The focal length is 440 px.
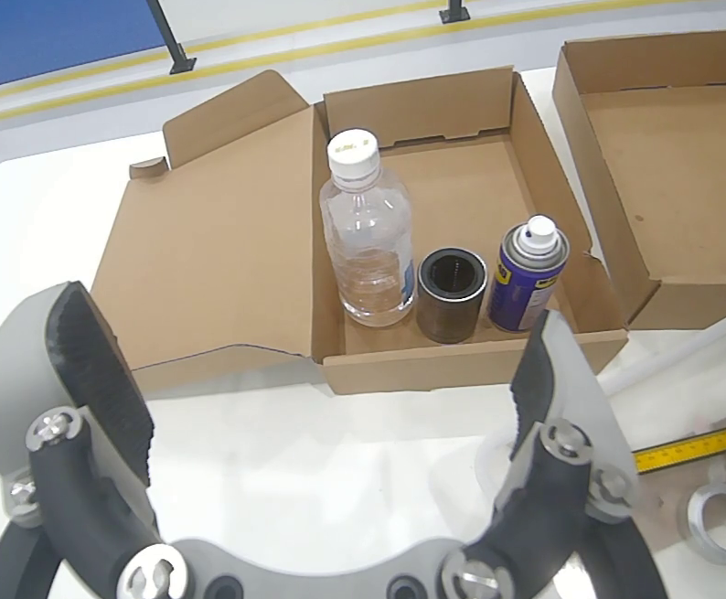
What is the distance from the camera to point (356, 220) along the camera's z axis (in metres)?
0.299

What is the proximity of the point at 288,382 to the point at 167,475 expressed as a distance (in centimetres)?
12.5

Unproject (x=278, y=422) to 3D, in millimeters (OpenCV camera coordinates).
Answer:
(-70, 102, 362)

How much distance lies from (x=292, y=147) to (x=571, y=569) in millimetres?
422

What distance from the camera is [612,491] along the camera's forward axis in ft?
0.277

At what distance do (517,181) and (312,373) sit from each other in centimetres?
28.9

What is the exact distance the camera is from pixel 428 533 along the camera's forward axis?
1.024ft

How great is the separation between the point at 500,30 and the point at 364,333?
88.36 inches

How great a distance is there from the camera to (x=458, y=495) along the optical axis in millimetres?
323

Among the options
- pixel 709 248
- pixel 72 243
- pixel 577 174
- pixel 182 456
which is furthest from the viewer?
pixel 72 243

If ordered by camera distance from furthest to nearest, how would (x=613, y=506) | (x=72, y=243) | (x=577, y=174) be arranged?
(x=72, y=243) → (x=577, y=174) → (x=613, y=506)

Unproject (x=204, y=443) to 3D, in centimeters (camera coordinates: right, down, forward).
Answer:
(-13.3, 12.1, 35.7)

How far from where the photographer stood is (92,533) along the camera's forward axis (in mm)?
66

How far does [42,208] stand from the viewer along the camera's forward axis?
0.538 m

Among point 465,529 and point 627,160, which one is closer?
point 465,529

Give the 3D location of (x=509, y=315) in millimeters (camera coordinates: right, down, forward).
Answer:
(115, 13, 358)

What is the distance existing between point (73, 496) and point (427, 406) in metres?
0.310

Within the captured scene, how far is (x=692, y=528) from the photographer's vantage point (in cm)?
29.7

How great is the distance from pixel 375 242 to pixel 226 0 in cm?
242.2

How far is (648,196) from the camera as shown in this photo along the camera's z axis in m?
0.442

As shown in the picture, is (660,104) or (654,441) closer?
(654,441)

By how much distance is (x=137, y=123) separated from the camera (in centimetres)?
202.9
